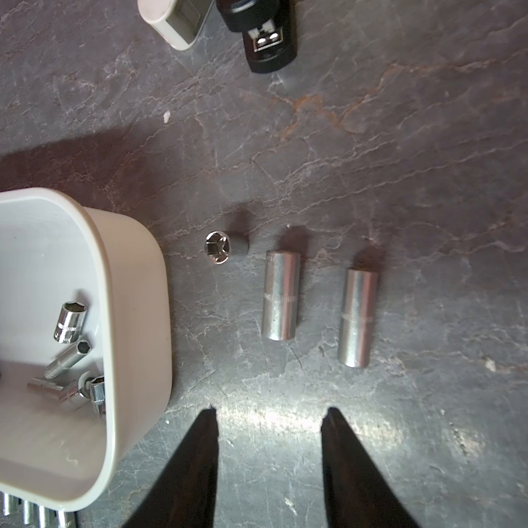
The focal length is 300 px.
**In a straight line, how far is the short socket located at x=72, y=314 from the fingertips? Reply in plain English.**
The gap is 7.8 inches.

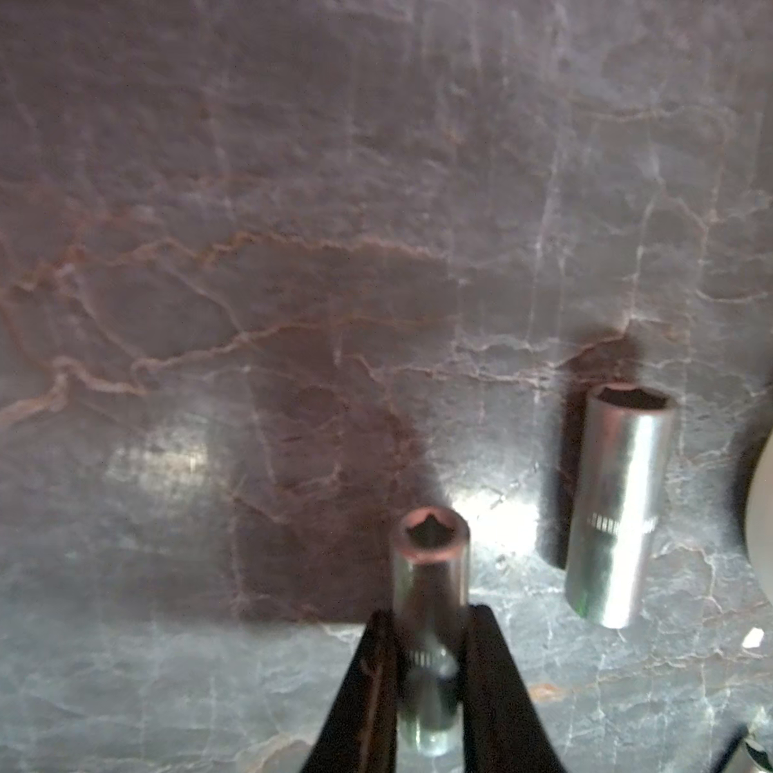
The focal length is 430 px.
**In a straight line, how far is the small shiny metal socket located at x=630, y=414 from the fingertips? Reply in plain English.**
The gap is 2.4 inches.

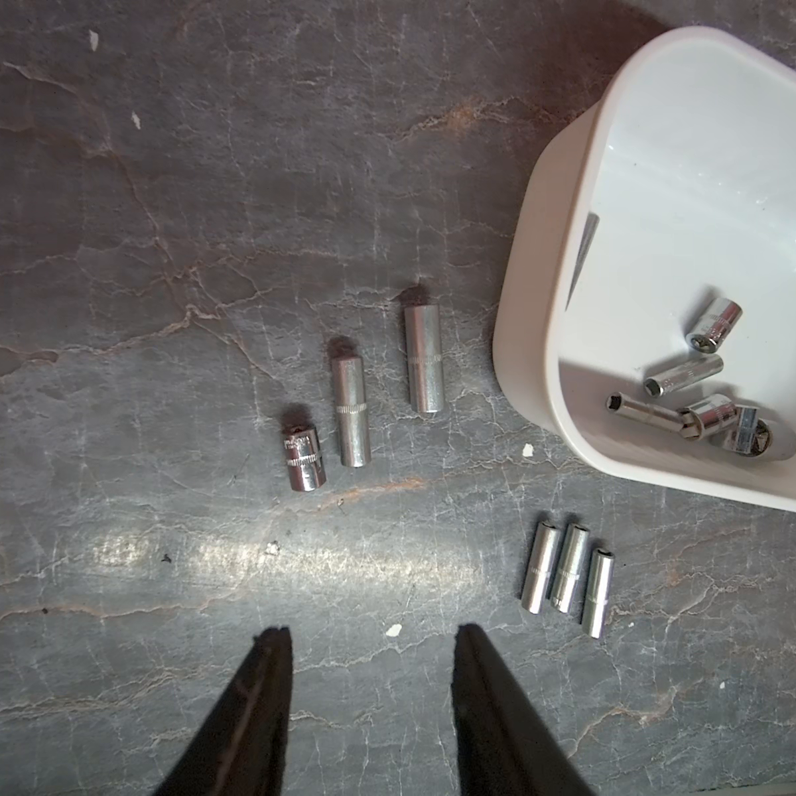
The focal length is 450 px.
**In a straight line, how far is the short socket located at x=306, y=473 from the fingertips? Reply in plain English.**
The gap is 4.4 inches.

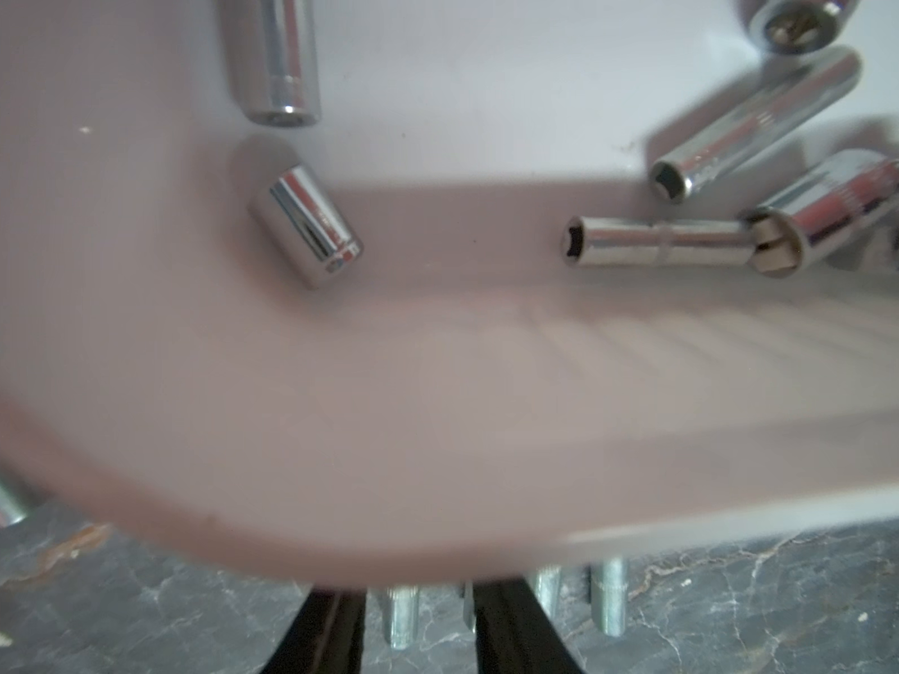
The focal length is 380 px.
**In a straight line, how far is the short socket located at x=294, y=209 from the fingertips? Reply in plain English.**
The gap is 3.2 inches.

